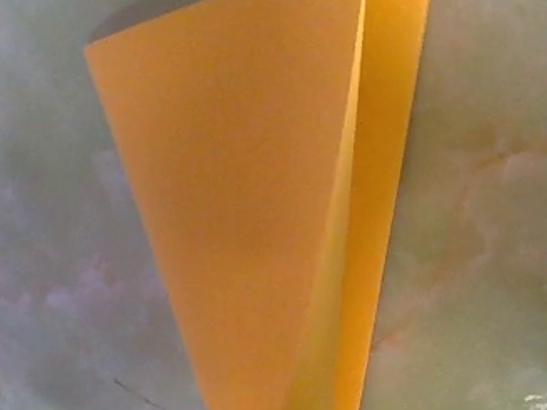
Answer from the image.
From the lens, the paper plane located at (247,217) is about 13.1 centimetres away.
Between the surface at (377,195) and the surface at (32,190), the lens is nearest to the surface at (377,195).
The distance from the camera to the surface at (109,365) is 19.0 centimetres.
Seen from the camera, the surface at (240,224) lies further off than the surface at (432,202) by about 2.5 centimetres.
The depth of the surface at (110,132) is 15.0 centimetres.
In this image, the depth of the surface at (185,299) is roughly 15.3 centimetres.
